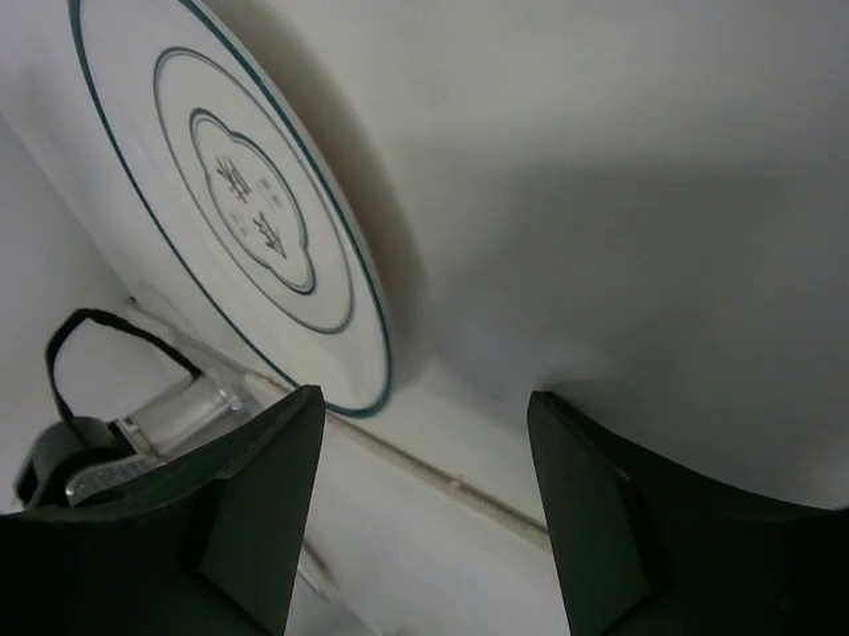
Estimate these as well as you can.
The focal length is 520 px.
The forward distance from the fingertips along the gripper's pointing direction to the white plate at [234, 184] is 8.9 cm.
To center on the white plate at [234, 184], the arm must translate left.
